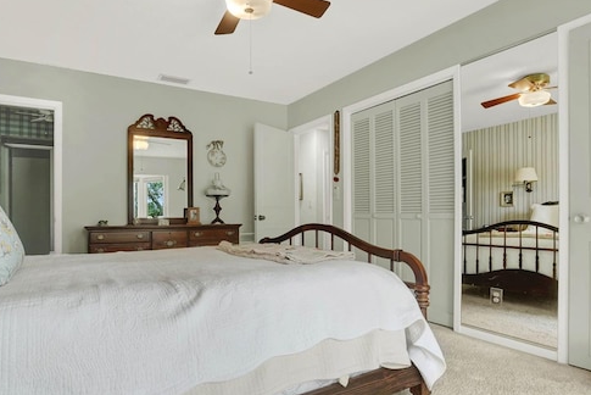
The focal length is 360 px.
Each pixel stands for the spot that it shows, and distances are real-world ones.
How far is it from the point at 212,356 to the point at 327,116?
382 cm

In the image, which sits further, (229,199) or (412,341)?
(229,199)

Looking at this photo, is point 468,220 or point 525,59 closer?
point 525,59

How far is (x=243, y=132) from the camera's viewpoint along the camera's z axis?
4.89m

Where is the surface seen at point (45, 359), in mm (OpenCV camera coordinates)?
(-601, 388, 812)

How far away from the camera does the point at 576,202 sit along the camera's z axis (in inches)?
93.3

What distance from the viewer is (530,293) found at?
3.52 m

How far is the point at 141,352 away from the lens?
0.92 metres

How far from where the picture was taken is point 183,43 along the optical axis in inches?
133

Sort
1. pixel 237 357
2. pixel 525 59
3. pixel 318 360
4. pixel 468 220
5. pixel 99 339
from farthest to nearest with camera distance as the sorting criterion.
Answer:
pixel 468 220
pixel 525 59
pixel 318 360
pixel 237 357
pixel 99 339

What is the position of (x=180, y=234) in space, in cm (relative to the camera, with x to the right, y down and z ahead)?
(-127, 41, 390)

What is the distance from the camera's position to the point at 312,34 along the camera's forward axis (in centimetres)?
331

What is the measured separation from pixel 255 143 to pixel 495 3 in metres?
2.83

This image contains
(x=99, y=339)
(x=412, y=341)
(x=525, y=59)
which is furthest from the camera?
(x=525, y=59)

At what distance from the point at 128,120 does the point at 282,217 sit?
2242 millimetres

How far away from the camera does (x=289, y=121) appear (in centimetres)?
525

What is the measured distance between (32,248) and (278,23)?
11.8 feet

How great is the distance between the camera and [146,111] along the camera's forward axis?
4226 millimetres

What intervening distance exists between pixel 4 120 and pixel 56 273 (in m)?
3.33

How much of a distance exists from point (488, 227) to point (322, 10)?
282cm

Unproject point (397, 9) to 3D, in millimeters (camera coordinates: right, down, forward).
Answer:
(782, -1450, 2951)

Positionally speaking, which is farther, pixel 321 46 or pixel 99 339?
pixel 321 46

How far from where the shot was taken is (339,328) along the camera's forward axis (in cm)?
131
